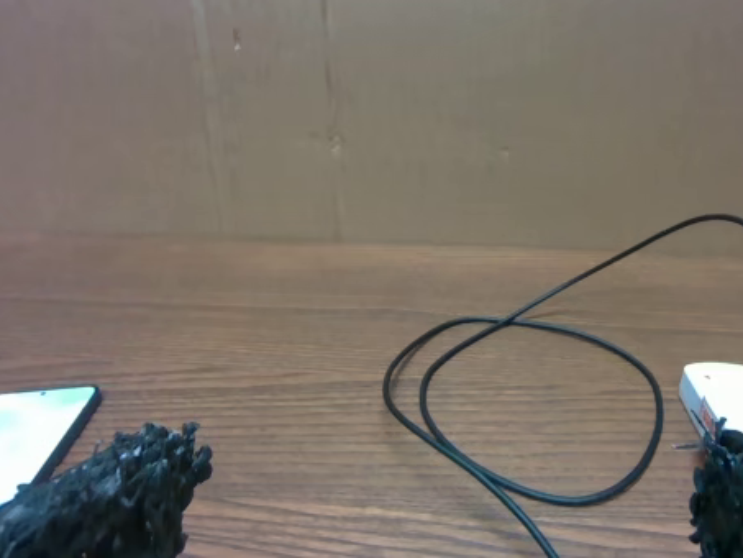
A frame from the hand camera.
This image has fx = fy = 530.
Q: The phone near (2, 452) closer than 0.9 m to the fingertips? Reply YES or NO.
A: YES
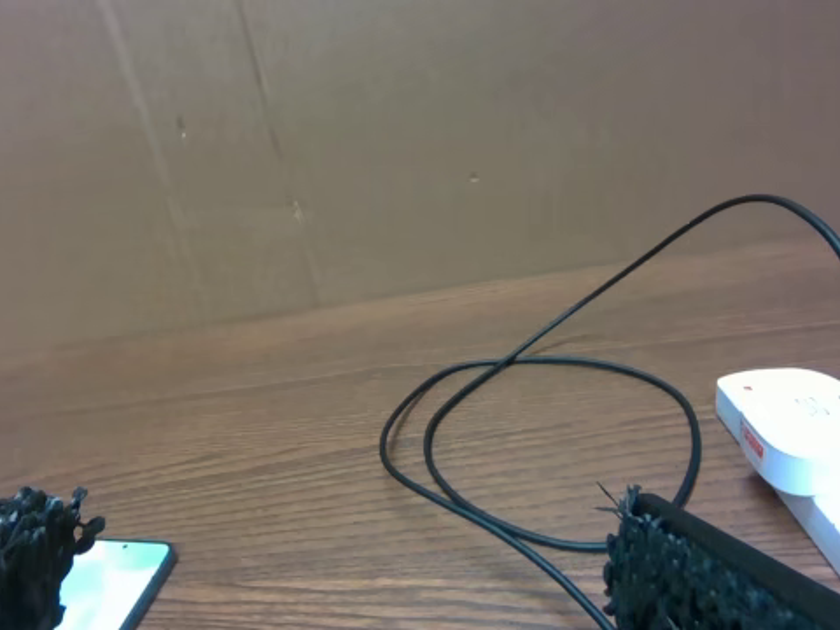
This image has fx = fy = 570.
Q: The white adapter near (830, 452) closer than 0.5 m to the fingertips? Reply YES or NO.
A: YES
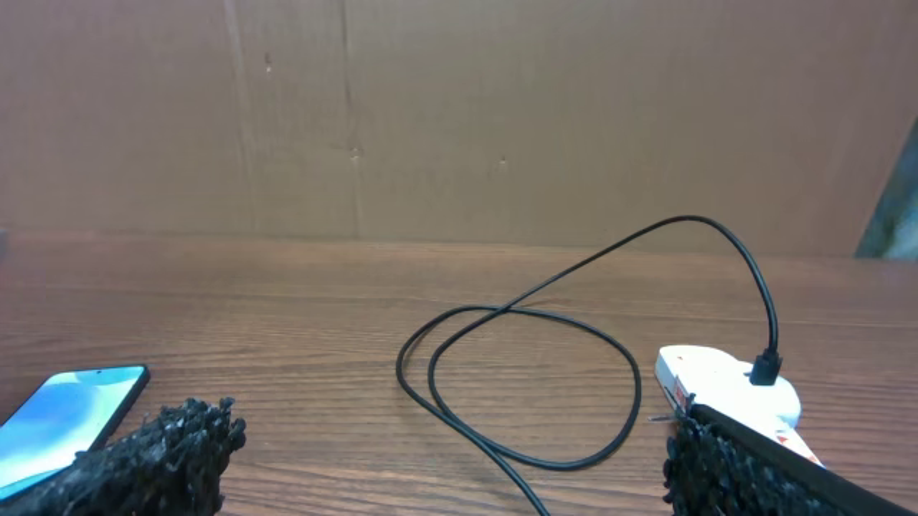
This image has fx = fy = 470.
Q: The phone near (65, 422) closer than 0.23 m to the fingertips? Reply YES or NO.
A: NO
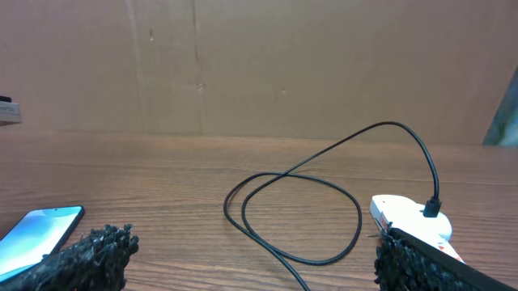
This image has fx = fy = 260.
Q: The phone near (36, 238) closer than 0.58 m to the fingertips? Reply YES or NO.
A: YES
